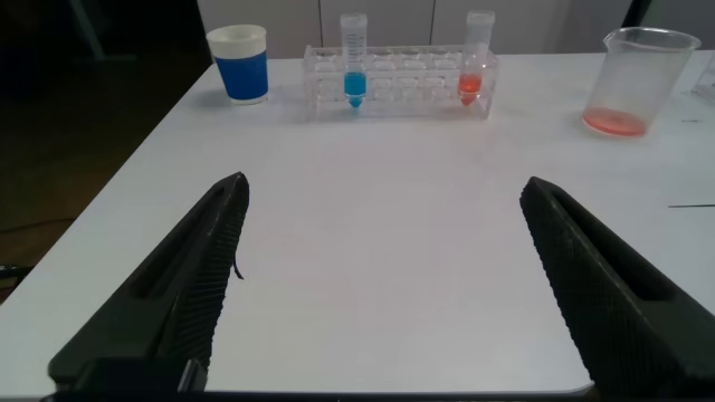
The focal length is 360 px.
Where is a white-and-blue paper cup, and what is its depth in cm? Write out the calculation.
Location: (244, 83)
Opposite edges: (235, 26), (239, 103)
Apparent size = sqrt((239 - 235)**2 + (103 - 26)**2) = 77 px
Real size ~ 10.7 cm
Depth = focal length * real size / apparent size = 360 * 10.7 / 77 = 50.0 cm
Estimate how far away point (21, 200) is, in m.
1.606
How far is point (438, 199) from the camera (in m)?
0.349
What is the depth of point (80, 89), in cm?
249.5
